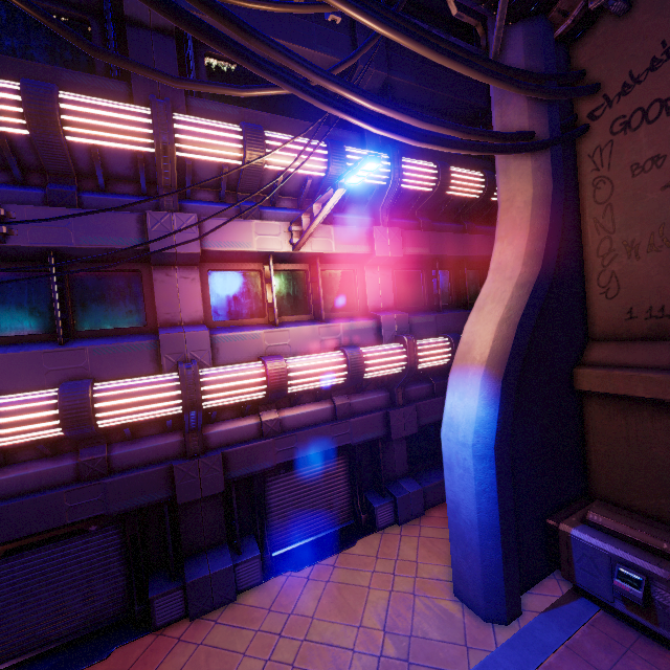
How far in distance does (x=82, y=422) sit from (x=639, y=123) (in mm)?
11175

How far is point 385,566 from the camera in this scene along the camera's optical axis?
7.27 m

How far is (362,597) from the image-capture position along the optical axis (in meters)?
6.52

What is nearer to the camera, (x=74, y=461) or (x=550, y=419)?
(x=74, y=461)

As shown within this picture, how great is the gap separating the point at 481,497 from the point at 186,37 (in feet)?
34.8

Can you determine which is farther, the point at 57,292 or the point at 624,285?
the point at 624,285

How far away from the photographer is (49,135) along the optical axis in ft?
17.1

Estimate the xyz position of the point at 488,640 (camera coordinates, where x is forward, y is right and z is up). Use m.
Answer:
(5.45, 2.49, -4.96)

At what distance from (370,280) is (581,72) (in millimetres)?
6099

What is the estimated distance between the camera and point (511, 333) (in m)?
5.90

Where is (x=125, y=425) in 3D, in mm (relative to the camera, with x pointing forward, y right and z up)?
(5762, -3610, -1557)

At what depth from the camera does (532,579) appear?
639 cm

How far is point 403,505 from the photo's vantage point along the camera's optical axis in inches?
343

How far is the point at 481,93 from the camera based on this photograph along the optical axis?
34.6 feet

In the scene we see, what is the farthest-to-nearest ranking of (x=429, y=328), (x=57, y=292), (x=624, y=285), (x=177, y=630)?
(x=429, y=328) > (x=624, y=285) > (x=177, y=630) > (x=57, y=292)

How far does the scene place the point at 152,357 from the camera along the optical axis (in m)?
6.21

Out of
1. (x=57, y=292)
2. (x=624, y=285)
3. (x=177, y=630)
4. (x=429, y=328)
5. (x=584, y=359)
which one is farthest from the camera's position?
(x=429, y=328)

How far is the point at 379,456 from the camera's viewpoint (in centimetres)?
875

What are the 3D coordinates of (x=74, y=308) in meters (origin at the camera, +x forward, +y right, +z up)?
(6.26, -4.86, 0.50)

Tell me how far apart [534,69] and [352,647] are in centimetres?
1092

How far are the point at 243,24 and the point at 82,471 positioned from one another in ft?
23.4

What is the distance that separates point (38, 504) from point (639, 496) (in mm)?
10841

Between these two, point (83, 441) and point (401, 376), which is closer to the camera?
point (83, 441)
